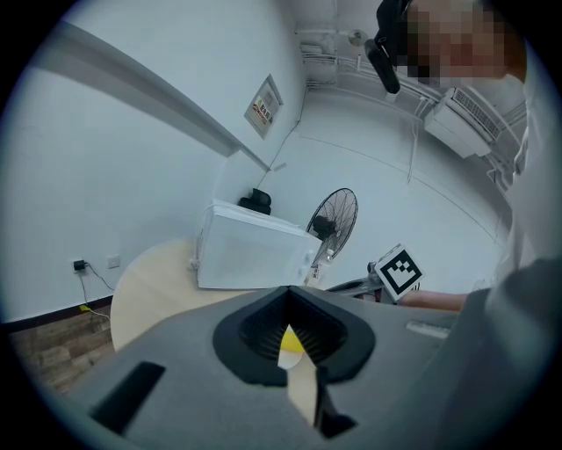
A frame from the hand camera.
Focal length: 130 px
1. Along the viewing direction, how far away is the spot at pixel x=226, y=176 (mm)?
Maybe 1180 millimetres.
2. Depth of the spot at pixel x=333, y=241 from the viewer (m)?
The spot at pixel x=333, y=241 sits about 1.215 metres away.
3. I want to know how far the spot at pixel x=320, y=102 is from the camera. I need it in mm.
Its depth is about 1591 millimetres.
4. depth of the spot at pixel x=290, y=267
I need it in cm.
It's roughly 52.9 centimetres from the lens.
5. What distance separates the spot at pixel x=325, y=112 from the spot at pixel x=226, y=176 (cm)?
171.7 centimetres or so.
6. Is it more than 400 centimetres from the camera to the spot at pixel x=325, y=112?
No.
